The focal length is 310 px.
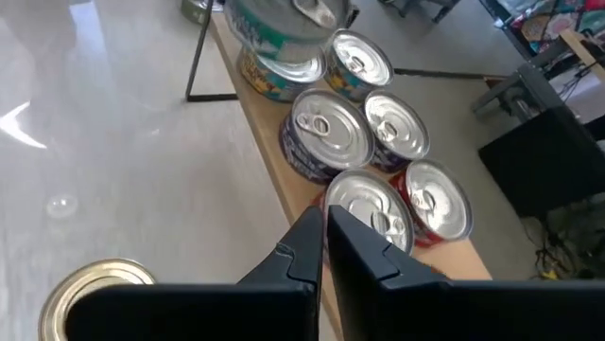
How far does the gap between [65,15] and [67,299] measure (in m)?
0.384

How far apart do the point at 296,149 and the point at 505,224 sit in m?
2.303

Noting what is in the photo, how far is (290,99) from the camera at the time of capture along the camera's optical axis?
0.993 ft

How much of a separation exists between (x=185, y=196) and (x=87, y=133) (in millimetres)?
134

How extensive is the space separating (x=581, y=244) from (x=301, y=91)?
9.907ft

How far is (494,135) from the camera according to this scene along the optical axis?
2.602 metres

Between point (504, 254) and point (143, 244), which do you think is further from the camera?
point (504, 254)

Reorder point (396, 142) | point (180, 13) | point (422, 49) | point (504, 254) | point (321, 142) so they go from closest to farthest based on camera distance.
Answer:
point (321, 142) → point (396, 142) → point (180, 13) → point (504, 254) → point (422, 49)

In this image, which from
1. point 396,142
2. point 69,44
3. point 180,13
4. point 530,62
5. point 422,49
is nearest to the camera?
point 396,142

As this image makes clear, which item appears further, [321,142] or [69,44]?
[69,44]

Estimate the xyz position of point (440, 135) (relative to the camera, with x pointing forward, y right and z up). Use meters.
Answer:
(2.211, 1.007, 0.251)

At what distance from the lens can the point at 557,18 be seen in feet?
10.970

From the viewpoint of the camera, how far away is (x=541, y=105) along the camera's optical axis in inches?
88.85

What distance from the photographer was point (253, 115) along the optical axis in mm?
287

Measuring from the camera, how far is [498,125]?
2715mm

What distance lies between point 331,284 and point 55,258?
0.260m

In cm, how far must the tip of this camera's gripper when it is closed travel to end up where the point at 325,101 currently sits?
20.5

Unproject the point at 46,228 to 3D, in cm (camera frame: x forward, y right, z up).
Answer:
(29.5, -24.7, -5.6)

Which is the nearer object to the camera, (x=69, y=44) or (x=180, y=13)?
(x=69, y=44)

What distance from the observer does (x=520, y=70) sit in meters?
2.340

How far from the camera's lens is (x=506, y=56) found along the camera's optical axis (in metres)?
3.668

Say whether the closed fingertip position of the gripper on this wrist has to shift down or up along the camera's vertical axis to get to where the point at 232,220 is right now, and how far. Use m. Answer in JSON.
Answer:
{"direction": "down", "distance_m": 0.043}

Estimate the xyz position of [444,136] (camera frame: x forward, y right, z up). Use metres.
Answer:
(2.237, 1.046, 0.247)

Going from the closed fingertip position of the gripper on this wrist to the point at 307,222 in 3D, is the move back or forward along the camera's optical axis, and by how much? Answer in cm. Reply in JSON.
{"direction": "back", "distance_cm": 2.0}

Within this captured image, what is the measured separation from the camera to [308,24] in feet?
0.829

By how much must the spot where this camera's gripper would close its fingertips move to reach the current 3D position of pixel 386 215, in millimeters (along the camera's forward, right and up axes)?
(149, 60, -19)

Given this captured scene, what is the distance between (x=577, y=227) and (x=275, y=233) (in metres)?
2.946
